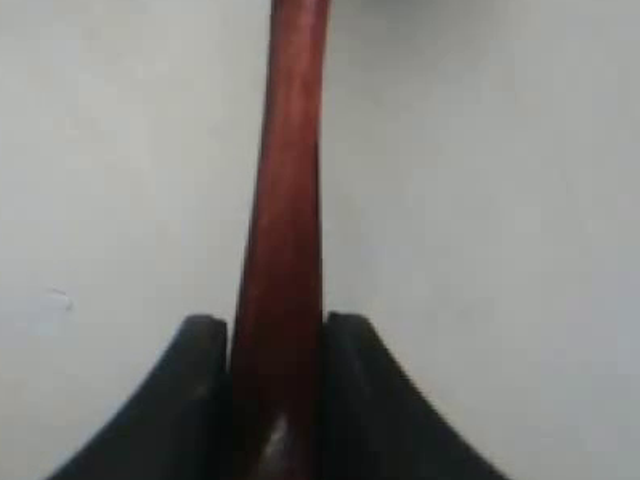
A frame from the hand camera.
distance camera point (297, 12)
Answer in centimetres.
about 10.2 cm

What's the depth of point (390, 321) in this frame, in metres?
about 0.311 m

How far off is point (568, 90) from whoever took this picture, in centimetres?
about 29.2 cm

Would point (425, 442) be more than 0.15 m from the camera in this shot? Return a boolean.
false

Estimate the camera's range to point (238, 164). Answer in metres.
about 0.256 m

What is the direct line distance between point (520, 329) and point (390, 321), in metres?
about 0.063 m

